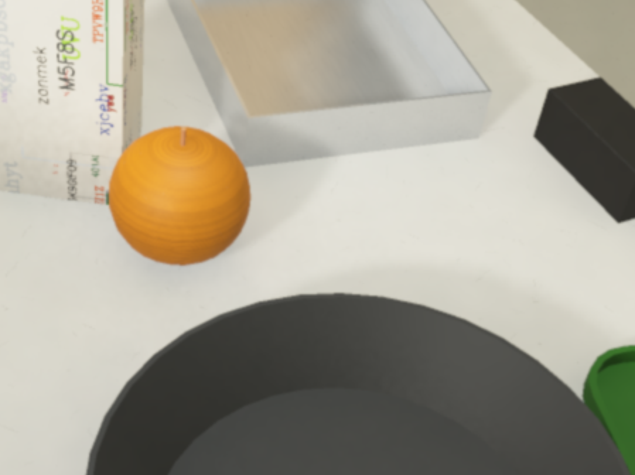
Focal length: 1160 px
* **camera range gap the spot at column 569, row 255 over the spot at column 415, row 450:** 12.7 centimetres
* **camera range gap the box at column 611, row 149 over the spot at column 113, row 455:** 20.6 centimetres
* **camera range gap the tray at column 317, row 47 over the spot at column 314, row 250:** 15.0 centimetres
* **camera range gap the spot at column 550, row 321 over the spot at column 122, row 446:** 13.9 centimetres
